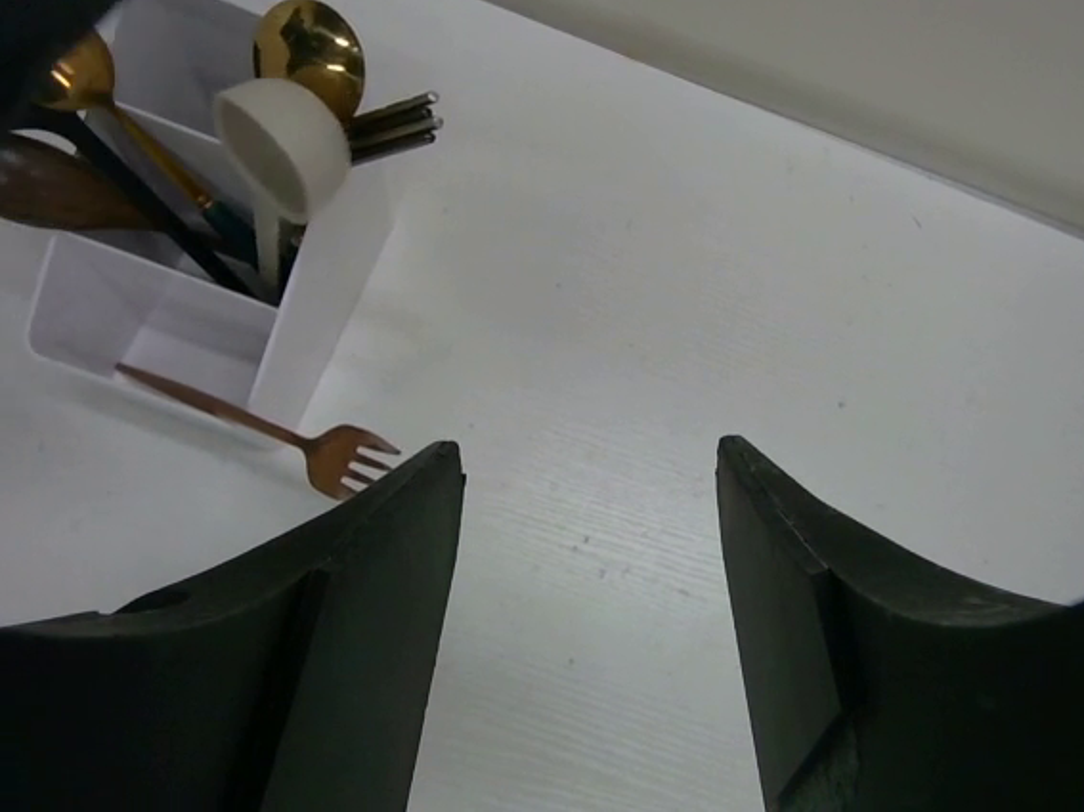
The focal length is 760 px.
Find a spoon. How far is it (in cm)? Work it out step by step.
Position in the image: (308, 46)
Edges: (259, 23), (363, 79)
Size in the image = √((363 − 259)² + (79 − 23)²) = 118 px
Physical size ≈ 3.8 cm
Depth = focal length × physical size ÷ size in the image = 760 × 3.8 ÷ 118 = 24.5 cm
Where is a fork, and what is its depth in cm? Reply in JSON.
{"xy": [333, 453], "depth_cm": 27.3}
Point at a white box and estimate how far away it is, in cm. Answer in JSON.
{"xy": [121, 297], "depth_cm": 34.3}
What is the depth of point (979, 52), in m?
0.409
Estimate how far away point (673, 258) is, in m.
0.437
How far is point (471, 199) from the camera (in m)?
0.426
